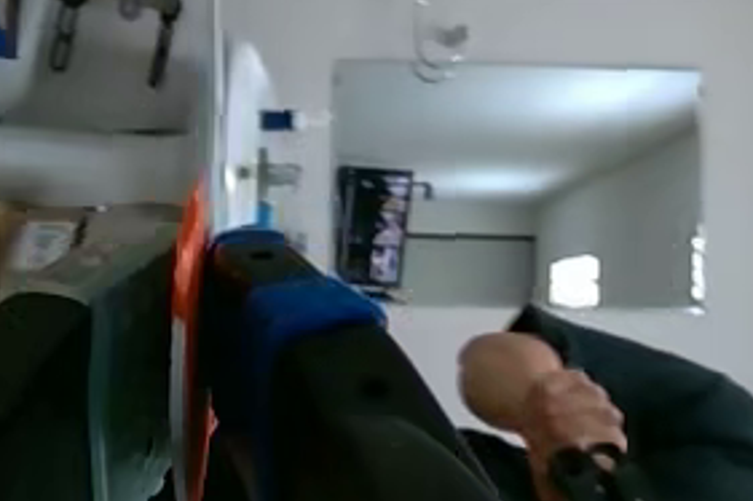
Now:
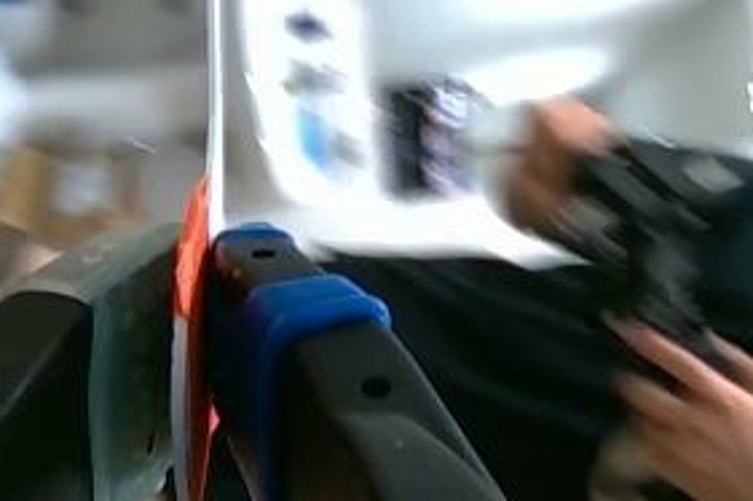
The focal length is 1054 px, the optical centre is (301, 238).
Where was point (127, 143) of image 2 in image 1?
[91, 207]
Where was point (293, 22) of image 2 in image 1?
[265, 117]
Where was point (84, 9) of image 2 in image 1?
[70, 72]
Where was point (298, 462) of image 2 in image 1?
on the gripper
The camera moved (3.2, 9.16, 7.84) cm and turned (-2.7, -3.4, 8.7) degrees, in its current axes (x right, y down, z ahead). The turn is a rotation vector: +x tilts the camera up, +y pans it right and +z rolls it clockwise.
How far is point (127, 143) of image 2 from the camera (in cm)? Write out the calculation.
Match in image 1: (91, 207)
Lens distortion: small
Without the rotation = (91, 207) rotated by (2.7, 3.4, -8.7) degrees = (149, 185)
Disparity in y = 185 - 143 = 42 px
Pixels from centre = 185 - 238 = -53 px
Depth = (focal length * move down - pixels from centre * move ahead) / disparity = (1054 * 9.16 - (-53) * 7.84) / 42 = (9654.64 - (-415.52)) / 42 = 10070.16 / 42 = 239.8 cm
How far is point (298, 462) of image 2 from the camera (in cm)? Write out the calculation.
Match in image 1: it moves with the camera, so can't triangulate
Estimated depth ~ 9.5 cm
